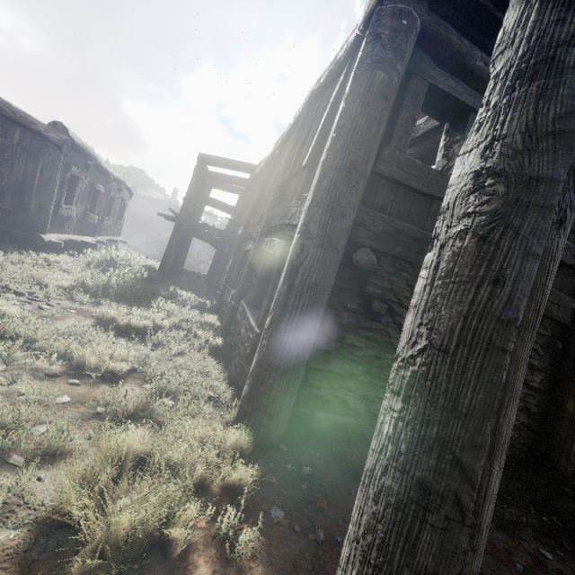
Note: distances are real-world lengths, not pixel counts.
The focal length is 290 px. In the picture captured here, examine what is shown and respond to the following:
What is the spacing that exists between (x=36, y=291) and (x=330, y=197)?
5.07m

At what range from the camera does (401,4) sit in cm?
297

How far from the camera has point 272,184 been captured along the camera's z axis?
6.65 m

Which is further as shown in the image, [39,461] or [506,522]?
[506,522]

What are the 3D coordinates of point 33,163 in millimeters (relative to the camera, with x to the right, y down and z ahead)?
(-6387, -3131, 7234)

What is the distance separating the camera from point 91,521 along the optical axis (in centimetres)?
153

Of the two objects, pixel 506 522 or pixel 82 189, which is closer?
pixel 506 522

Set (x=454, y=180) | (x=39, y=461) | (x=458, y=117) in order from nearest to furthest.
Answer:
(x=454, y=180) < (x=39, y=461) < (x=458, y=117)

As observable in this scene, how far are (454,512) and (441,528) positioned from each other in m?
0.06

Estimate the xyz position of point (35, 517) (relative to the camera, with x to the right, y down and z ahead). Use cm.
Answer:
(-133, 121, 152)

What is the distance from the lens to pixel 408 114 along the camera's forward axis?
130 inches

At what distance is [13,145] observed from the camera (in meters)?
7.09

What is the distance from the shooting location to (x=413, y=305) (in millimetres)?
1181

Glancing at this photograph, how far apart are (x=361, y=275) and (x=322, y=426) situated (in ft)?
5.80

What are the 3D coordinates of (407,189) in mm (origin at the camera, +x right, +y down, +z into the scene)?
(1438, -1180, 3447)

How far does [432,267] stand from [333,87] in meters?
4.48

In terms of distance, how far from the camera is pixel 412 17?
2.99 m

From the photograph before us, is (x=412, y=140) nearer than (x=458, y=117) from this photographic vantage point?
No

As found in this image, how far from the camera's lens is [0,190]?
707cm

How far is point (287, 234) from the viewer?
3.89 meters

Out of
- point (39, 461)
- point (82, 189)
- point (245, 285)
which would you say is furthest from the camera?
point (82, 189)

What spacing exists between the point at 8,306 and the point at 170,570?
3883 mm

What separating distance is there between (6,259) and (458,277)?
824cm
